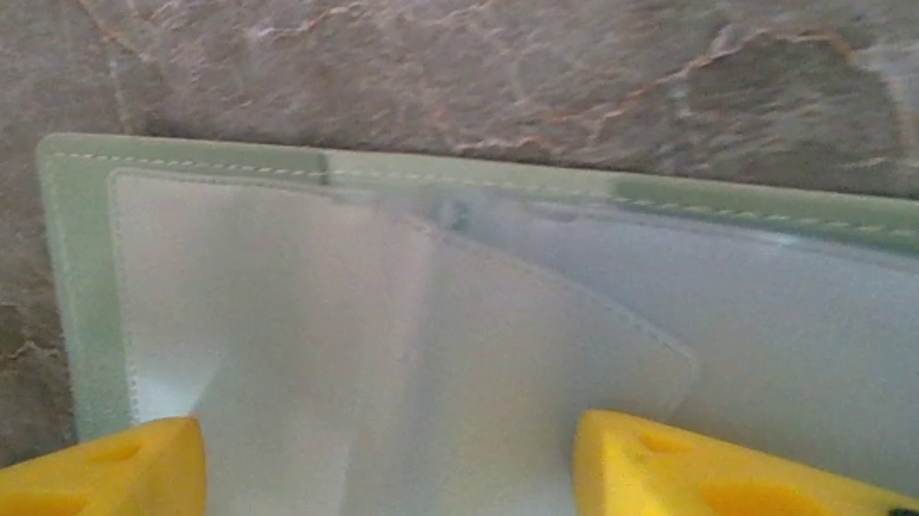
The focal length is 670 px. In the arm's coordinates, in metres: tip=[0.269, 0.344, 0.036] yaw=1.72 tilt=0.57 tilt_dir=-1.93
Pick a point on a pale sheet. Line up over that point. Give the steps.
Pale sheet: at (513, 367)
Going straight down, the gripper lands at: (424, 402)
Gap right in the picture: about 0.014 m
Gap up in the picture: about 0.009 m
Picture right, in the arm's axes = (cos(yaw), sin(yaw)) = (cos(1.72), sin(1.72)) = (-0.149, 0.989)
Picture up, in the arm's axes = (-sin(yaw), cos(yaw)) = (-0.989, -0.149)
Move = gap right * picture right + gap up * picture up = 0.014 * (-0.149, 0.989) + 0.009 * (-0.989, -0.149) = (-0.011, 0.013) m
New position = tip + move = (0.269, 0.344) + (-0.011, 0.013) = (0.258, 0.357) m
Length of the move = sqrt((-0.011)^2 + 0.013^2) = 0.017 m
Lined up before moving (within 0.02 m)? 0.017 < 0.02, so yes
